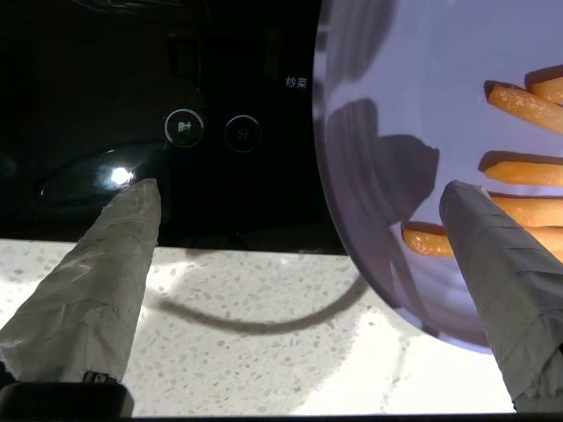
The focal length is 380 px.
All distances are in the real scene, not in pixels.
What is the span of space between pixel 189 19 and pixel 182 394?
0.160 meters

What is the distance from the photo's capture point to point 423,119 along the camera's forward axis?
0.457 ft

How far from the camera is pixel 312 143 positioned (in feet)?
0.456

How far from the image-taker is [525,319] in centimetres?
7.8

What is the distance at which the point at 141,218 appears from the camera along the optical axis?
0.103m

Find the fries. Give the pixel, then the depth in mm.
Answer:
(553, 116), 144 mm

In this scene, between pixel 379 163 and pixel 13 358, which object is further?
pixel 379 163

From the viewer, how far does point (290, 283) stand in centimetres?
16.0

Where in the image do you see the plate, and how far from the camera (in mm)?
(419, 88), 135 mm

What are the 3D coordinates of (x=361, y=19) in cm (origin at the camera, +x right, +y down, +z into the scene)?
(2.5, -6.0, 12.0)

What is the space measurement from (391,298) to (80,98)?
12.6cm

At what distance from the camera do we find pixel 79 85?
0.397ft

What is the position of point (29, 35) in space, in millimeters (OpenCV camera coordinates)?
(-78, -54, 114)

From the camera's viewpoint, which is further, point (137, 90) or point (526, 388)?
point (137, 90)

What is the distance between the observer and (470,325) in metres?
0.145

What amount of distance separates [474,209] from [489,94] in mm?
57

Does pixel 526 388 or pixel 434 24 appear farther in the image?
pixel 434 24

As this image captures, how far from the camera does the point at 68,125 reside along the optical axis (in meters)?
0.125

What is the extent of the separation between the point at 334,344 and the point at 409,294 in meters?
0.051
